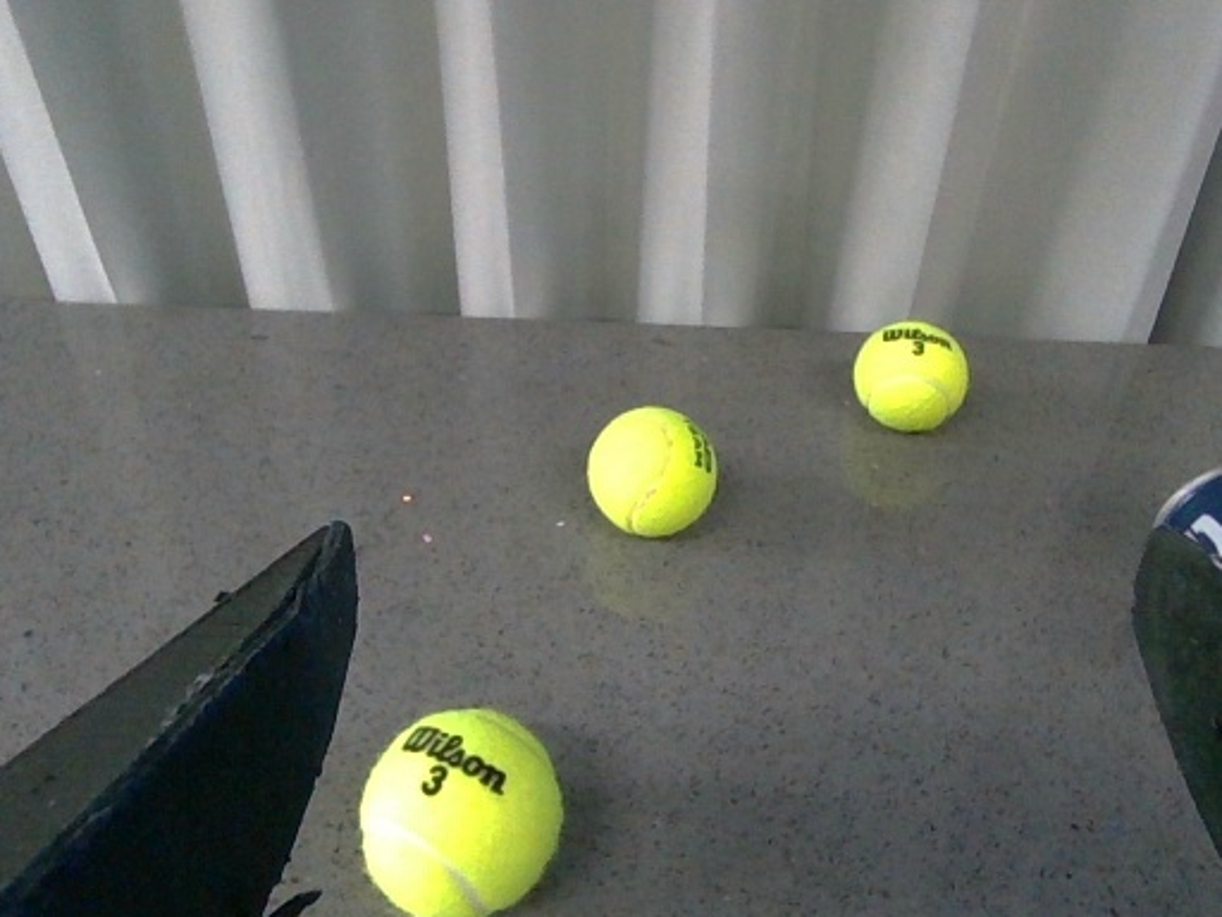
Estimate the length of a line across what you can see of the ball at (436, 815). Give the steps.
True span ≈ 6.9 cm
Edge pixels: (359, 815), (564, 815)
Apparent span = 564 − 359 = 205 px
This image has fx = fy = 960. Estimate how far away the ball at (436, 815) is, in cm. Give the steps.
Distance = focal length × true span ÷ apparent span = 960 × 6.9 ÷ 205 = 32.3 cm
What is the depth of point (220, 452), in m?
0.551
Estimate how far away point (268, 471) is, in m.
0.538
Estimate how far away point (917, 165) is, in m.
0.645
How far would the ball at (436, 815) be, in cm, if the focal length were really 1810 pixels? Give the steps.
Distance = focal length × true span ÷ apparent span = 1810 × 6.9 ÷ 205 = 60.9 cm
